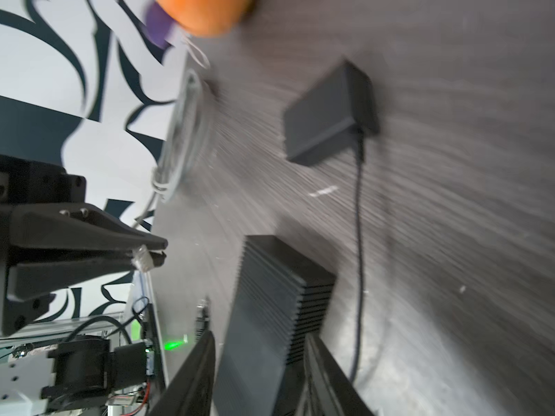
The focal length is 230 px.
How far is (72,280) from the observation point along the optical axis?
131 mm

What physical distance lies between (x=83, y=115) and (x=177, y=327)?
0.437 m

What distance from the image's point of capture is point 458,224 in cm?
10.3

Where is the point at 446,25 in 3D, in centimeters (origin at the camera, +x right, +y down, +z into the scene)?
(7.6, -7.8, 11.4)

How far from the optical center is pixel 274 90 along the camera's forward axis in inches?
8.28

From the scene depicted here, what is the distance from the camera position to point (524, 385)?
3.35 inches

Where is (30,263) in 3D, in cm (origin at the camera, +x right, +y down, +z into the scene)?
(-14.0, 2.9, 12.1)

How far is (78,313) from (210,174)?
0.648 meters

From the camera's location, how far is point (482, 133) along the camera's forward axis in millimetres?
100

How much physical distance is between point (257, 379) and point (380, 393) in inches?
2.93

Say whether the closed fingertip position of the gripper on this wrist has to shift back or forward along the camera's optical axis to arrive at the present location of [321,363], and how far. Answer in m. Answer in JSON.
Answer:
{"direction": "back", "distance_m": 0.018}

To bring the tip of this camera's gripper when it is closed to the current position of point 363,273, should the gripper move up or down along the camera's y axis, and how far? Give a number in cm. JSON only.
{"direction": "up", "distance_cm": 1.8}

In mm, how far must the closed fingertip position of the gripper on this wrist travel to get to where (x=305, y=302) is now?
43

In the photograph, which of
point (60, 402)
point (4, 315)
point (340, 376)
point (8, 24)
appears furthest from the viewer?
point (8, 24)

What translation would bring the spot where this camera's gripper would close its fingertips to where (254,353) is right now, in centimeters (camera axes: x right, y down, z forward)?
(-0.8, 4.1, 6.2)

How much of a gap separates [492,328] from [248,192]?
18.4cm

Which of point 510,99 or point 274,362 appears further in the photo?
point 274,362

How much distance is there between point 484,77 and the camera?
0.101 metres

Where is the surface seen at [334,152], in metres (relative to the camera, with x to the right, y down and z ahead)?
(0.034, -0.032, 0.146)

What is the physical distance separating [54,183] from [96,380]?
1.080 feet

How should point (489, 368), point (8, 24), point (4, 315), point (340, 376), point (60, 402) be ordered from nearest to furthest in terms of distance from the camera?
point (340, 376) → point (489, 368) → point (4, 315) → point (60, 402) → point (8, 24)

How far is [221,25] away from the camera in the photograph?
0.234 metres

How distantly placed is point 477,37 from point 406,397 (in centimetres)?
15.0

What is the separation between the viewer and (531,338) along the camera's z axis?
0.085 metres

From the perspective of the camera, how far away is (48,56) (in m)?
0.385

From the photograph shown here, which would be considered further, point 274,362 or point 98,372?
point 98,372

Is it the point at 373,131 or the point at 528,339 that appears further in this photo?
the point at 373,131
